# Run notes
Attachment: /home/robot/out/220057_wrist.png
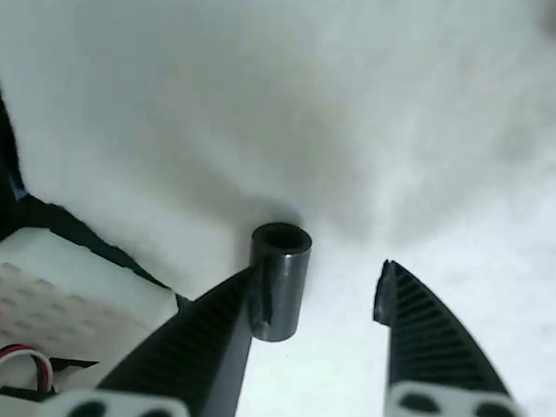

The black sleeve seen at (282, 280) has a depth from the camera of 120 mm.
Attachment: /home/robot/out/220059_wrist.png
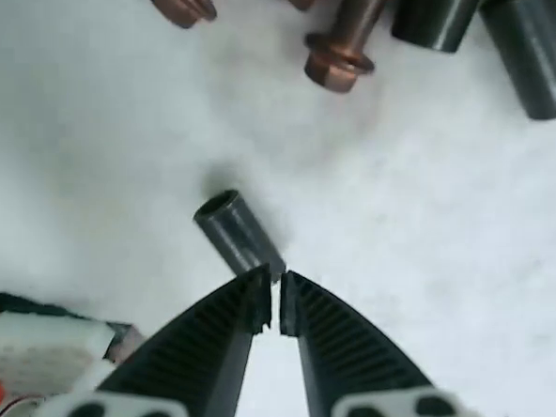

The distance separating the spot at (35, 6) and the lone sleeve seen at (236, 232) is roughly 91 mm.
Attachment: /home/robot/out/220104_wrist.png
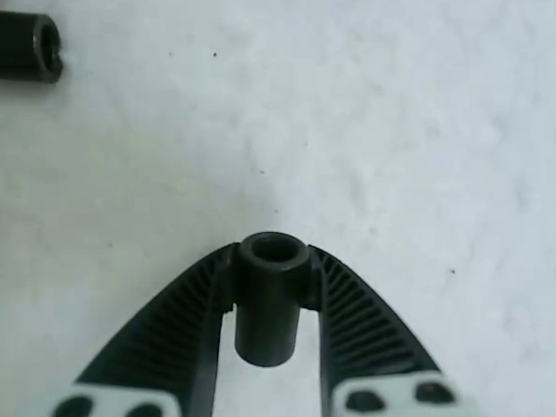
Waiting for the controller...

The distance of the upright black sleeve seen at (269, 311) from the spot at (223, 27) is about 92 mm.
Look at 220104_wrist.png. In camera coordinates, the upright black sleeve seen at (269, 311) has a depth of 121 mm.
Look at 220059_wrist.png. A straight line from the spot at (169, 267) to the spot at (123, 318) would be 39 mm long.
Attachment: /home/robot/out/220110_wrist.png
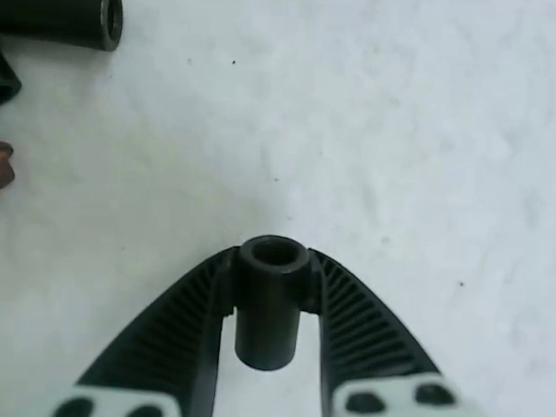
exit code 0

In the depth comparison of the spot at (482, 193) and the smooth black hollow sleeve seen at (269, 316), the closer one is the smooth black hollow sleeve seen at (269, 316).
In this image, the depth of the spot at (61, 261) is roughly 153 mm.
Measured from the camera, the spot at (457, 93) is 159 mm away.
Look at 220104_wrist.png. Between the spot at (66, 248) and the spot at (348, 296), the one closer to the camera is the spot at (348, 296).
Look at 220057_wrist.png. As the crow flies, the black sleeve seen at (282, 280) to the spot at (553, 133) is 80 mm.
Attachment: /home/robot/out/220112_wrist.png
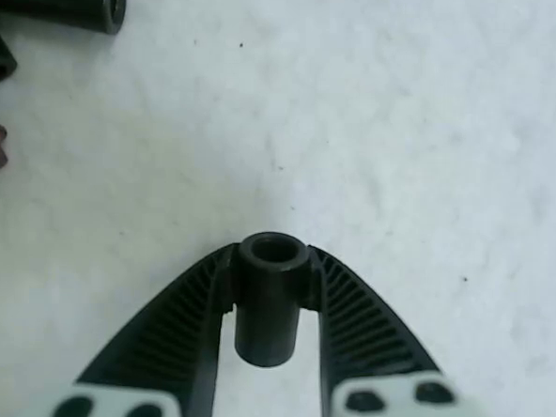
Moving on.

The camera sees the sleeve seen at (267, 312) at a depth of 123 mm.
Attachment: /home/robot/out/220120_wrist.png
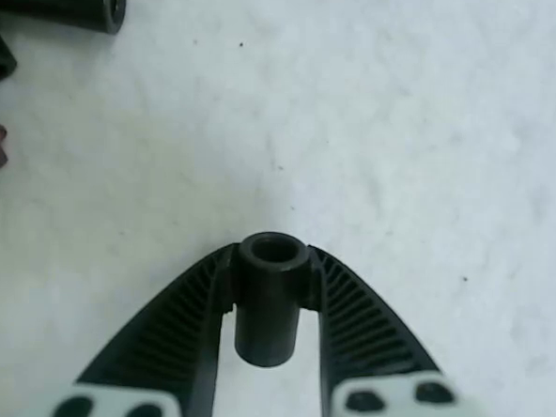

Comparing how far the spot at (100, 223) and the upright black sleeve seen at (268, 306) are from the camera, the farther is the spot at (100, 223).
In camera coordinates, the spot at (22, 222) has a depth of 148 mm.
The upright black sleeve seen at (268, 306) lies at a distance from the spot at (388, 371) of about 45 mm.
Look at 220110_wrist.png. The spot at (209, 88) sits 152 mm from the camera.
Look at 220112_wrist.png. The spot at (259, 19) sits 147 mm from the camera.
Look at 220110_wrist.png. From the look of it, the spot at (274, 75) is 154 mm from the camera.
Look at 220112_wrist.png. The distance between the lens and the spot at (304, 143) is 153 mm.
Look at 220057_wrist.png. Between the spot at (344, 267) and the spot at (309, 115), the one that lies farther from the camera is the spot at (344, 267).
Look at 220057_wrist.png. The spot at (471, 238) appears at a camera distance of 124 mm.
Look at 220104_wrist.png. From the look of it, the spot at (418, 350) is 90 mm from the camera.
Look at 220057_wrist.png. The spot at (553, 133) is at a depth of 105 mm.
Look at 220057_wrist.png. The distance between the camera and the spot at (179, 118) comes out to 119 mm.
